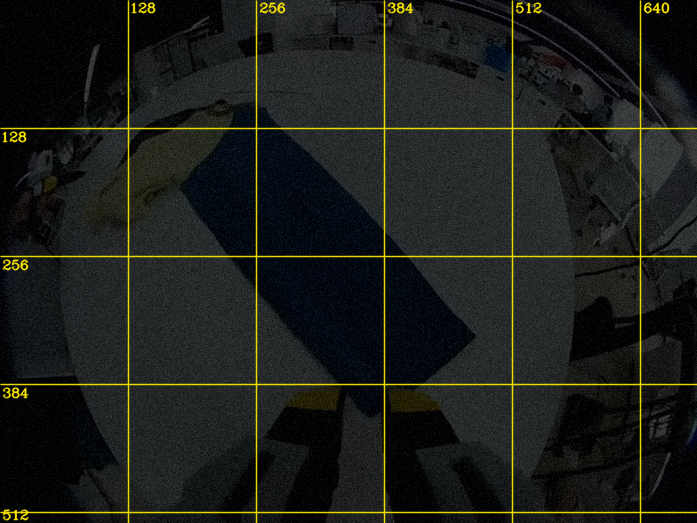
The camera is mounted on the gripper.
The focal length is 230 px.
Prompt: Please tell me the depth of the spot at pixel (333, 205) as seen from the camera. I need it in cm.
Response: 17.7 cm

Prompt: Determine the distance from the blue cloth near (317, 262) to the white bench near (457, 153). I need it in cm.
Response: 22.3 cm

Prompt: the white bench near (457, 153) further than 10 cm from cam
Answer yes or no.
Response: Yes

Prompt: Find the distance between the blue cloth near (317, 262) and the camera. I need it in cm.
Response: 15.6 cm

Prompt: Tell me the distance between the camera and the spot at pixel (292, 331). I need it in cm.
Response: 13.9 cm

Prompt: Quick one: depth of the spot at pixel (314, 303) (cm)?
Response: 14.4 cm

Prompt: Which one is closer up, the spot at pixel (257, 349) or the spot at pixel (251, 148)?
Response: The spot at pixel (257, 349)

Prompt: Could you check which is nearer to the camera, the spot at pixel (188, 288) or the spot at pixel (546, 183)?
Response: The spot at pixel (188, 288)

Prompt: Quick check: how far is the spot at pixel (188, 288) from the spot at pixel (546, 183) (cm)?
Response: 44.8 cm

